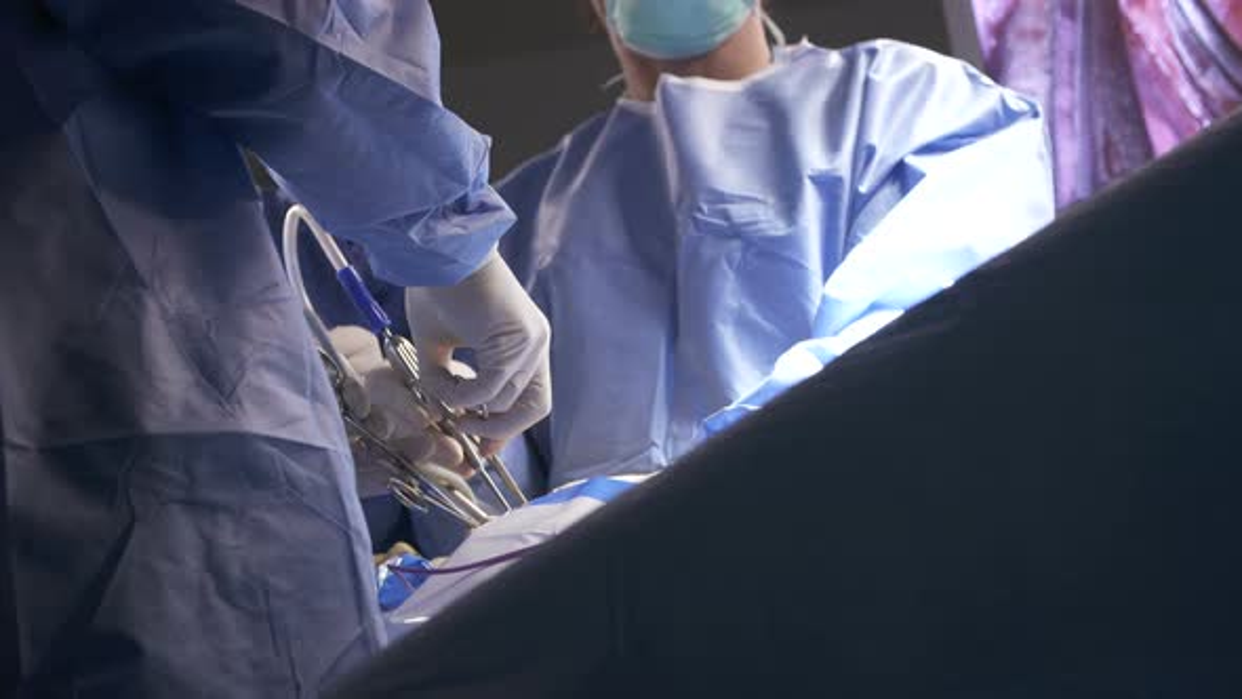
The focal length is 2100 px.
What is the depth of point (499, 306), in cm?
146.0
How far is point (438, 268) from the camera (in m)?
1.350
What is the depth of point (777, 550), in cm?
89.4
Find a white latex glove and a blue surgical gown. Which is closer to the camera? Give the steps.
White latex glove: at (493, 348), depth ≈ 149.5 cm
Blue surgical gown: at (756, 234), depth ≈ 191.1 cm
Comparison: 149.5 < 191.1
Answer: white latex glove
